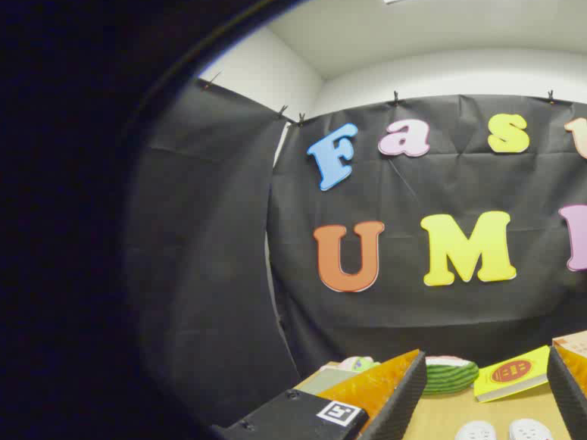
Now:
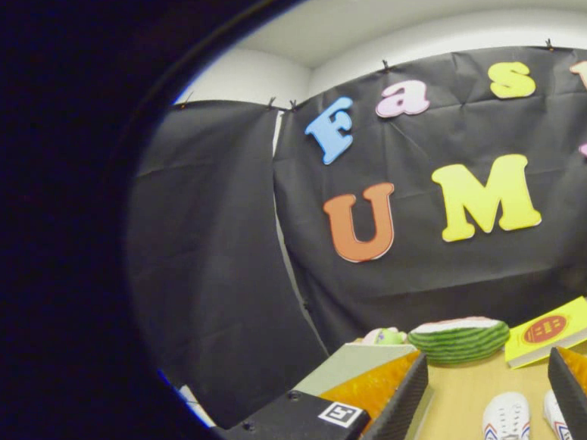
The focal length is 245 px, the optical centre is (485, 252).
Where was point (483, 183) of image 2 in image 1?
[467, 235]
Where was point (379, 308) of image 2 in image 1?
[356, 338]
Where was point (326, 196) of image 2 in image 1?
[317, 222]
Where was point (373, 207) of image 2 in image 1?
[361, 243]
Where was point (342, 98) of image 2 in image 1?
[349, 124]
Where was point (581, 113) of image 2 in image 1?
[566, 173]
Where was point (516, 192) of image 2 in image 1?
[496, 247]
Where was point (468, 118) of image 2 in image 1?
[462, 169]
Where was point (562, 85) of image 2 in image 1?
[554, 143]
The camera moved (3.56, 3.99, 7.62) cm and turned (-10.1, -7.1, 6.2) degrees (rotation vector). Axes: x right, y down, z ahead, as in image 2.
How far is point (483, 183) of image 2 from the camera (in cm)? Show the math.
In image 1: (467, 235)
Lens distortion: too large to triangulate
Depth by eye ≈ 80.1 cm
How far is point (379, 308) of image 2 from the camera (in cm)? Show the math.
In image 1: (356, 338)
Lens distortion: too large to triangulate
Depth by eye ≈ 87.0 cm
